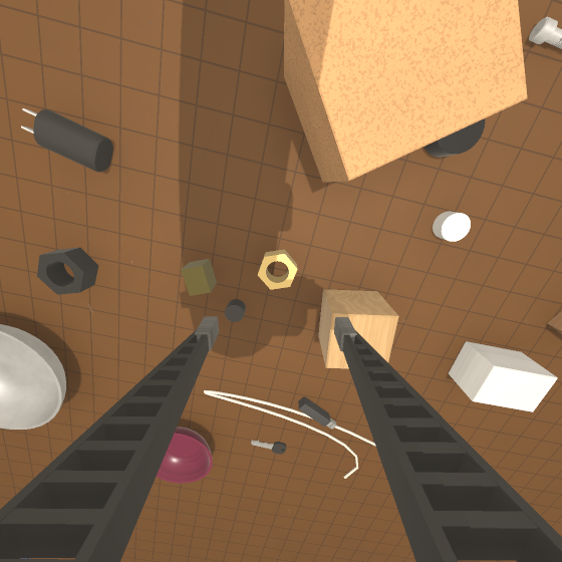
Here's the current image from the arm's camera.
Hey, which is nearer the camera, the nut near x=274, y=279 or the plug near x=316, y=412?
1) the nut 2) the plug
1
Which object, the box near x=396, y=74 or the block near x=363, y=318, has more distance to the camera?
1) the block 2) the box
1
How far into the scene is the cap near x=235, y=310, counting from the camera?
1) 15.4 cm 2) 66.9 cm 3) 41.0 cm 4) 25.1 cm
4
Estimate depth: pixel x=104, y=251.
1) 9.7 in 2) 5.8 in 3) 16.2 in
1
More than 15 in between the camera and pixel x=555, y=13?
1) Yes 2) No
2
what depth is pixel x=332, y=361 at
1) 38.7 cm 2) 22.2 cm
2
